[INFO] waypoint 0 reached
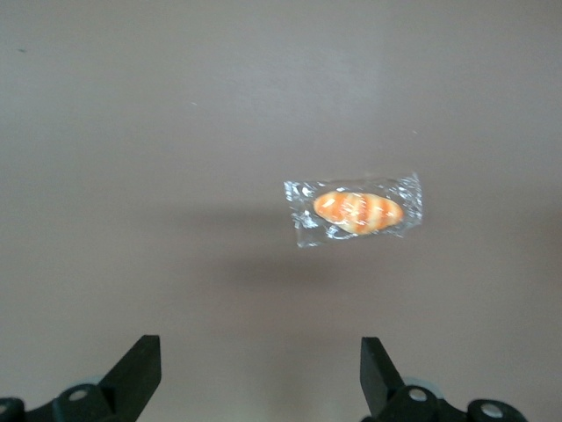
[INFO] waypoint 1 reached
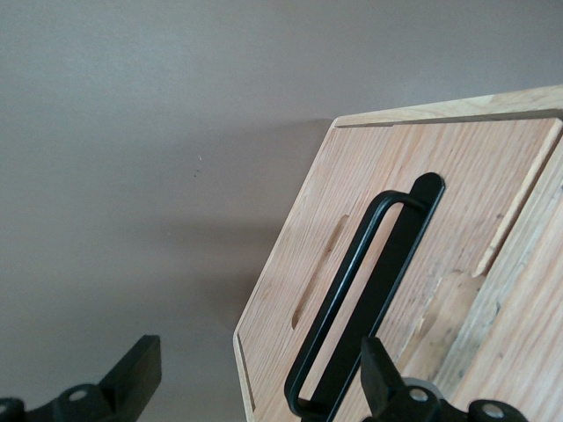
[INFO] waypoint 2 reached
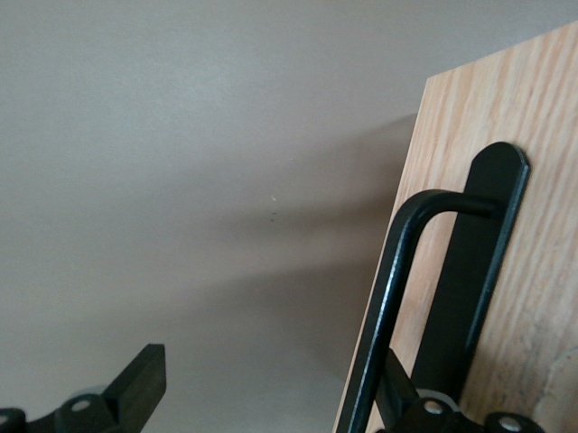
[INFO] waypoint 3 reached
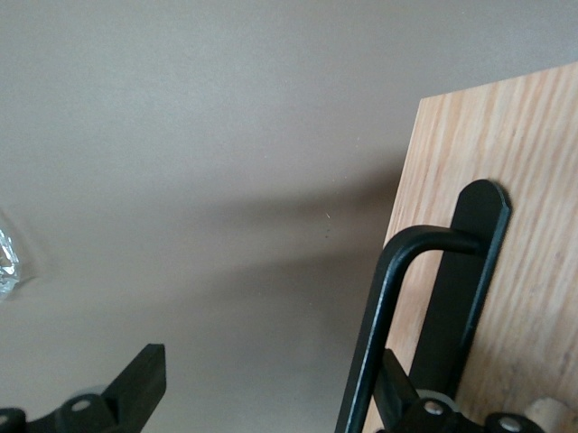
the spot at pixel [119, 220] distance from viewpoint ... 14.0 inches
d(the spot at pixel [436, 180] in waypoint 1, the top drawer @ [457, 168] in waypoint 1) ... 0.6 inches
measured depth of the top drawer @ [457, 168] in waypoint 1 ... 8.4 inches
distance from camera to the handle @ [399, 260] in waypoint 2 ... 4.9 inches
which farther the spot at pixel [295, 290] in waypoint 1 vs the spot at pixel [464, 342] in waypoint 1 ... the spot at pixel [295, 290] in waypoint 1
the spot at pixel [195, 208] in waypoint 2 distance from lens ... 14.2 inches
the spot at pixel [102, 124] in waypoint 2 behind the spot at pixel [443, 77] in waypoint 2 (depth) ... 4.8 inches
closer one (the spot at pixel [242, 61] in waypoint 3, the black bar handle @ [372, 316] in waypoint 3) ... the black bar handle @ [372, 316] in waypoint 3
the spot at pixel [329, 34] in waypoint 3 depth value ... 13.3 inches
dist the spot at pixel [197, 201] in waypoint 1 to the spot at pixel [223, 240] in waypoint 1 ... 2.5 inches
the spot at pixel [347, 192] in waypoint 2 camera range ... 14.8 inches
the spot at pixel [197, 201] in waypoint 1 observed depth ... 17.0 inches
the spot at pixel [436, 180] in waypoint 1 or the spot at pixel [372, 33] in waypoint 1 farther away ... the spot at pixel [372, 33] in waypoint 1
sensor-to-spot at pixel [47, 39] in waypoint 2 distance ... 12.4 inches
